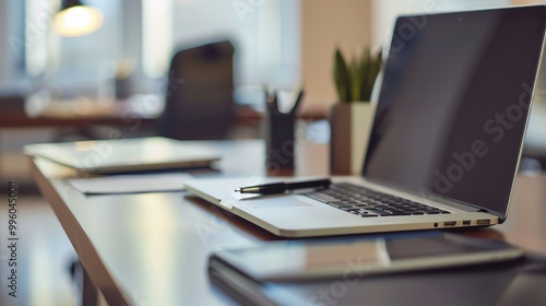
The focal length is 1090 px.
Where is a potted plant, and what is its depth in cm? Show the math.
Pixel: (352, 110)
Edge pixels: (343, 174), (366, 48)
Size in the image = √((366 - 343)² + (174 - 48)²) = 128 px
True size ≈ 19.5 cm
Distance from the camera = focal length · true size / size in the image = 1090 · 19.5 / 128 = 166.1 cm
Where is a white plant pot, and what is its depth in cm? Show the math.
Pixel: (349, 136)
Edge pixels: (343, 174), (355, 102)
Size in the image = √((355 - 343)² + (174 - 102)²) = 73 px
True size ≈ 11.1 cm
Distance from the camera = focal length · true size / size in the image = 1090 · 11.1 / 73 = 165.7 cm
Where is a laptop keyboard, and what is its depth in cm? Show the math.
Pixel: (370, 201)
Edge pixels: (306, 193), (449, 212)
Size in the image = √((449 - 306)² + (212 - 193)²) = 144 px
True size ≈ 16.5 cm
Distance from the camera = focal length · true size / size in the image = 1090 · 16.5 / 144 = 124.9 cm
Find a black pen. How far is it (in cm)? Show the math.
Pixel: (284, 187)
Edge pixels: (235, 191), (331, 183)
Size in the image = √((331 - 235)² + (191 - 183)²) = 96 px
True size ≈ 11.5 cm
Distance from the camera = focal length · true size / size in the image = 1090 · 11.5 / 96 = 130.6 cm
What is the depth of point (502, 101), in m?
1.229
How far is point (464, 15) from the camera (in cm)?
133.9
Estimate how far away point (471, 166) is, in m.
1.244
